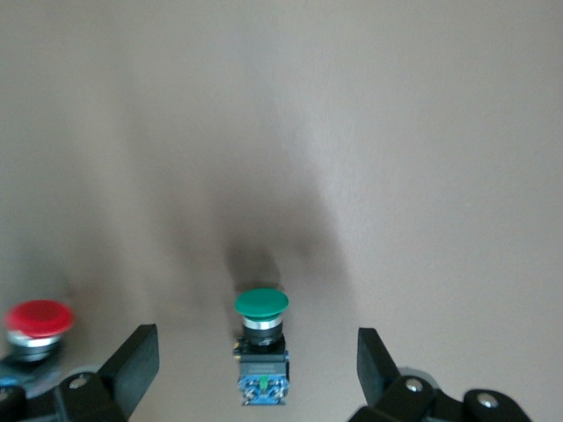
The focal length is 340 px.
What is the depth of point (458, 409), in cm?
10.0
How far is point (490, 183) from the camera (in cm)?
25.4
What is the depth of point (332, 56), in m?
0.248
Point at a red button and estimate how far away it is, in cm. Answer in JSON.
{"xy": [40, 318], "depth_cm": 24.0}
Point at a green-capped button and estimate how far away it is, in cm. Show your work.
Pixel: (259, 303)
Edges: (235, 304), (288, 304)
Size in the image = 288 - 235 = 53 px
True size ≈ 3.8 cm
Distance from the camera = focal length × true size / size in the image = 340 × 3.8 / 53 = 24.4 cm
